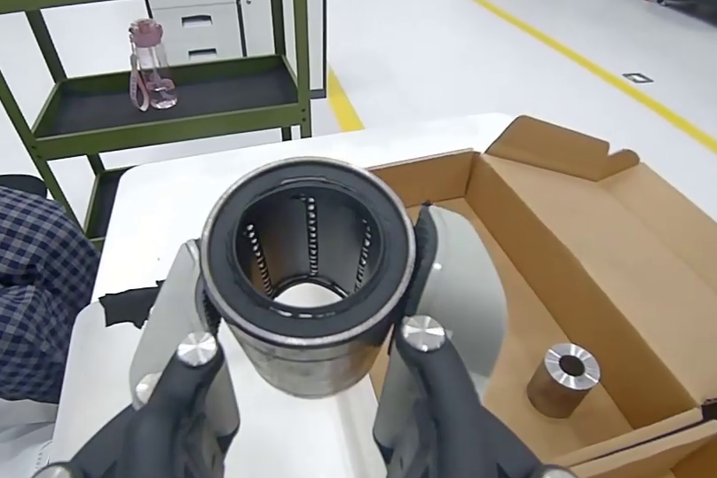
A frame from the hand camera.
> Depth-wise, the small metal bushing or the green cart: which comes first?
the small metal bushing
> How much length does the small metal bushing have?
~61 mm
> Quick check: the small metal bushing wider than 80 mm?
no
